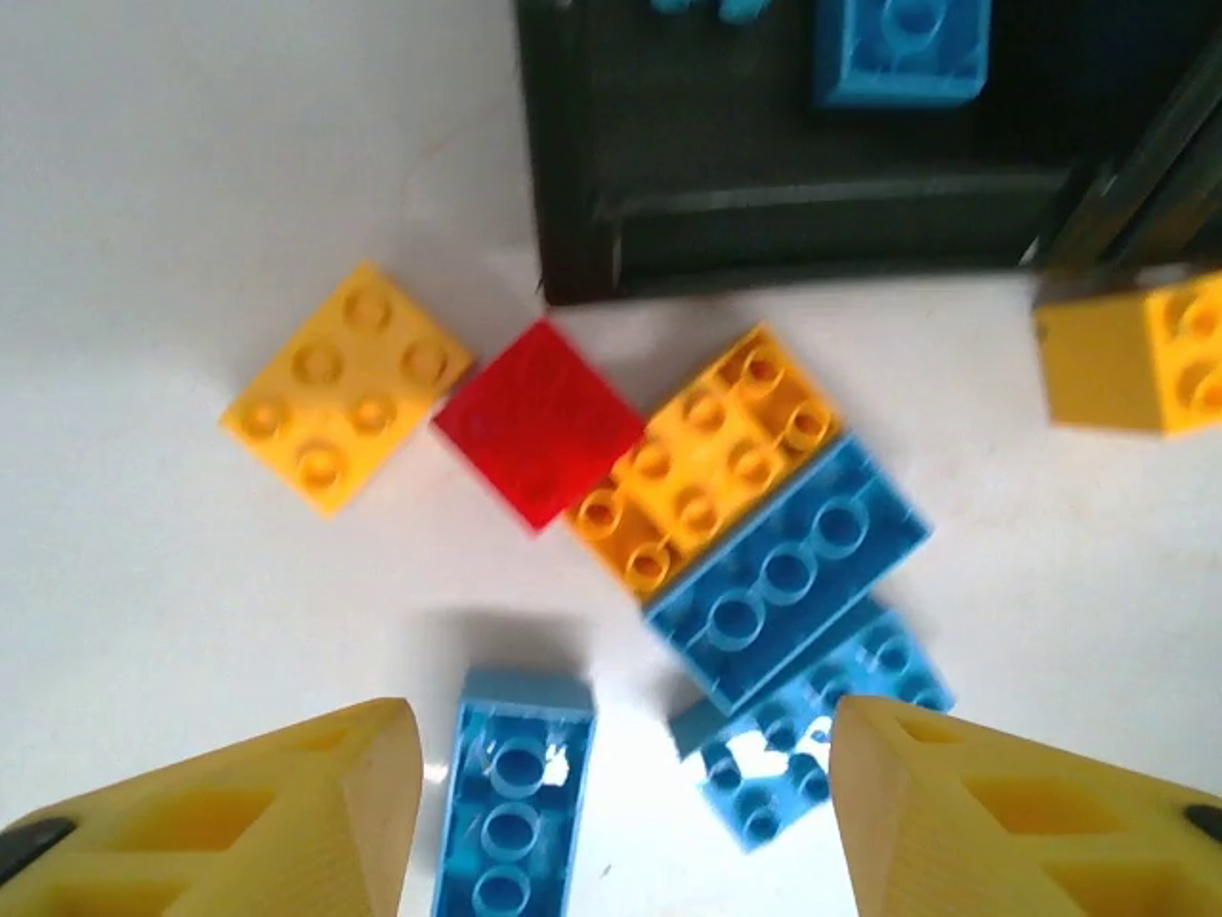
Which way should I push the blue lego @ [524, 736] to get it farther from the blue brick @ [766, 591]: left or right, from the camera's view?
left
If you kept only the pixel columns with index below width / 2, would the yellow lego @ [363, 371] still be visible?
yes
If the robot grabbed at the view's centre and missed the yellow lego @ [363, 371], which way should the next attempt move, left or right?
left
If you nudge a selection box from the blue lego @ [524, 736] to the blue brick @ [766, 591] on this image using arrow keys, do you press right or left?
right
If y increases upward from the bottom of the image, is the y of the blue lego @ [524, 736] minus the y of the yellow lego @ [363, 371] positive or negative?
negative
